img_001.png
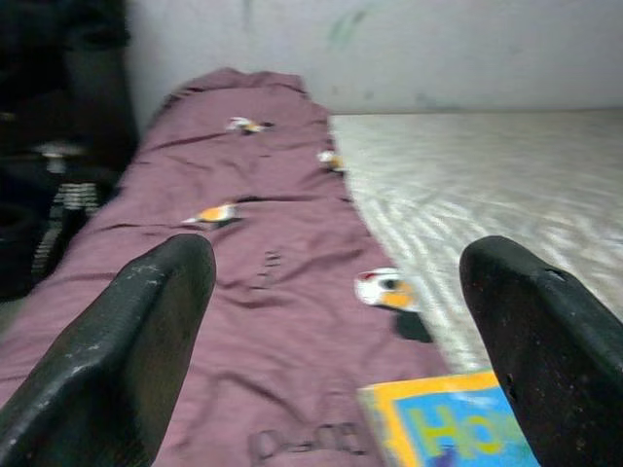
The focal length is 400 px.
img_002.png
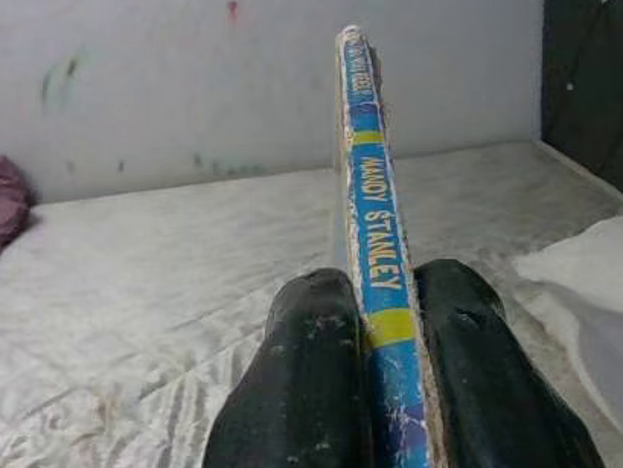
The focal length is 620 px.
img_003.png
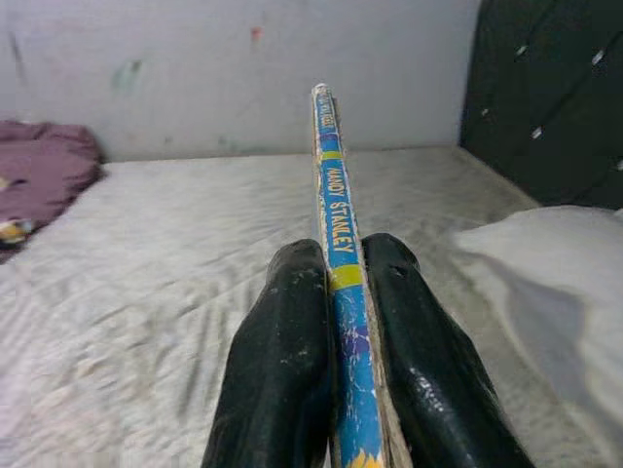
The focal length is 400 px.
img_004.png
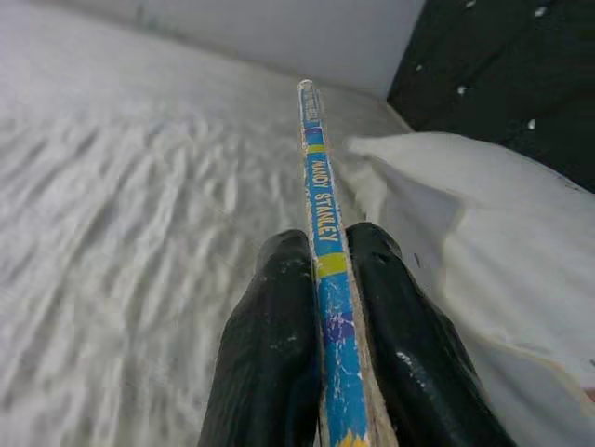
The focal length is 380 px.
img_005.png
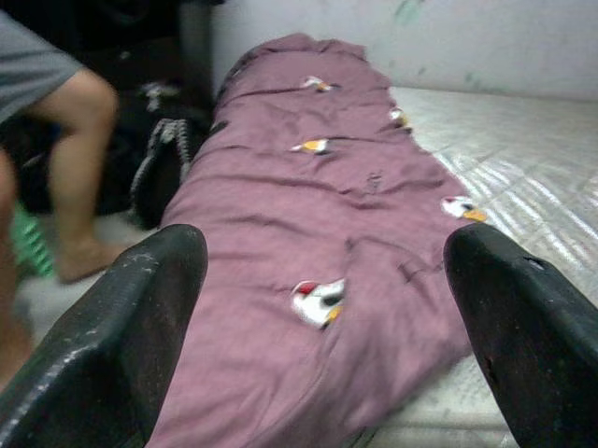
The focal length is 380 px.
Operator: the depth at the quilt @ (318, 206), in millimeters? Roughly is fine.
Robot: about 569mm
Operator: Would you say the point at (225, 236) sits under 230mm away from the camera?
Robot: no
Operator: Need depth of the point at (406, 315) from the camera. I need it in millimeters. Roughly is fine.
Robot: about 327mm
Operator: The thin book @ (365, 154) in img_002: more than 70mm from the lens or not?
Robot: yes
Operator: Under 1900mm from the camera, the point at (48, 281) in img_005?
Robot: yes
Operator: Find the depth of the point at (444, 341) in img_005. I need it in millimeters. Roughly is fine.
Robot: about 325mm
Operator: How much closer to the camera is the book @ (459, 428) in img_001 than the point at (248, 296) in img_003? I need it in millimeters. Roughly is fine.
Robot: 373mm
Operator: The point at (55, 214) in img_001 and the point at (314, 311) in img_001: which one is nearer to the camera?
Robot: the point at (314, 311) in img_001
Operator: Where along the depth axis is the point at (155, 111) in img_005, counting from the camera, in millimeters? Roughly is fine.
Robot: about 1144mm
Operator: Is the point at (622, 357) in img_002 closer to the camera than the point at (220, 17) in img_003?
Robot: yes
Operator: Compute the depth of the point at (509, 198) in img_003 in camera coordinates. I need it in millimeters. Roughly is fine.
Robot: about 1026mm
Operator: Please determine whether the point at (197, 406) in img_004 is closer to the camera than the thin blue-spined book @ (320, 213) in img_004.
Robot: no
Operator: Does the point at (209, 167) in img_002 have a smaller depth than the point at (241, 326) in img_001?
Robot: no
